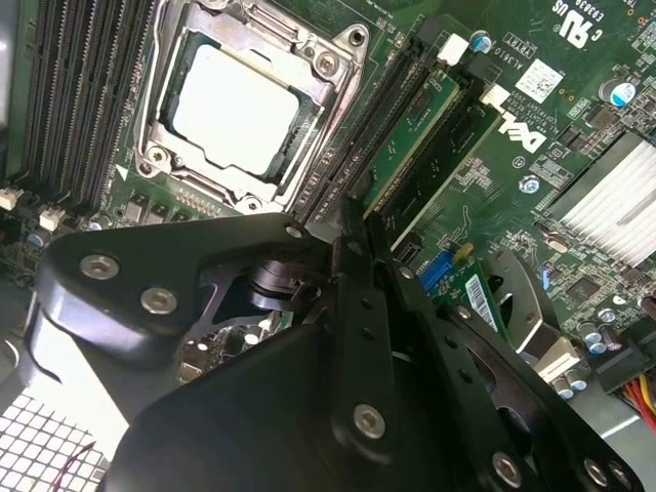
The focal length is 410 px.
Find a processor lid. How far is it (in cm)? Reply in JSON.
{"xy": [237, 108], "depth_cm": 16.0}
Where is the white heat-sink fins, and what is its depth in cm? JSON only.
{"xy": [615, 201], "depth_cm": 15.9}
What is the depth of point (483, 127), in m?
0.134
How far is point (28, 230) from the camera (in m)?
0.214
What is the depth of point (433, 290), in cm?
19.0
